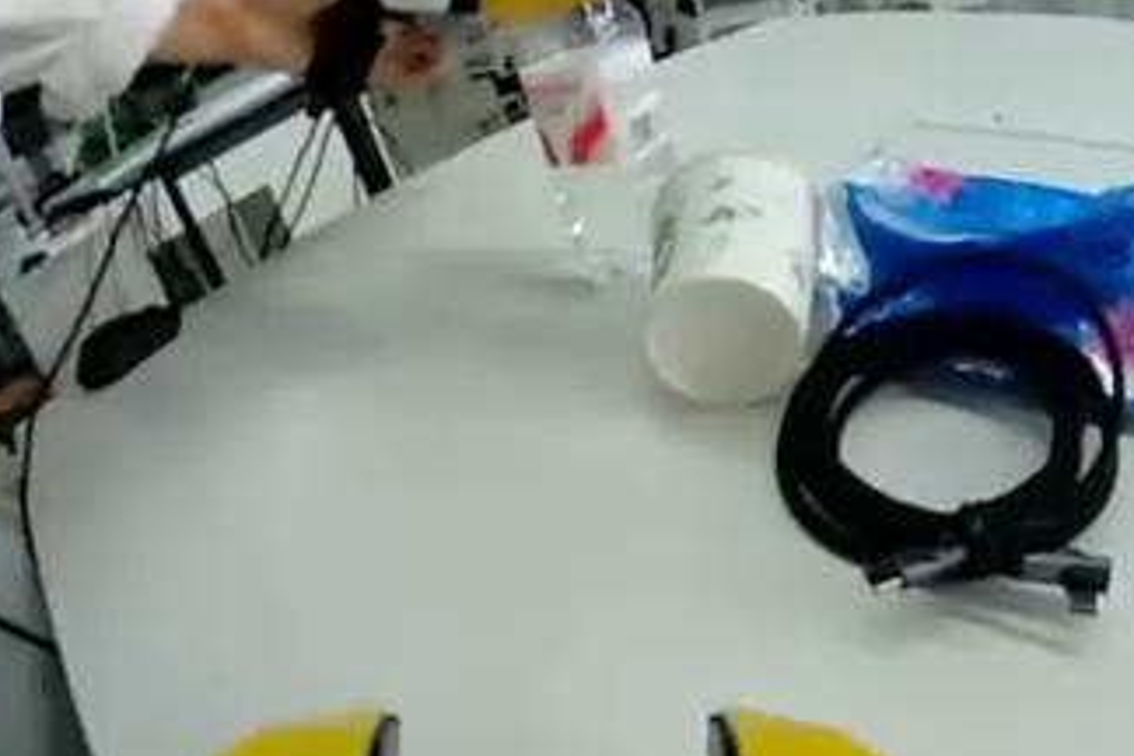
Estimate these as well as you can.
If a sensor reports each object's distance from the lens in meters, which reading would be higher, the blue packet @ <1023, 236> or the bottle @ <596, 138>? The bottle
With the gripper at the image centre, which of its sides is more likely to bump the blue packet @ <1023, 236>, right or left? Right
Imagine showing someone this image flipped left-to-right; which object would they see farther right, the blue packet @ <1023, 236> or the white paper cup? The white paper cup
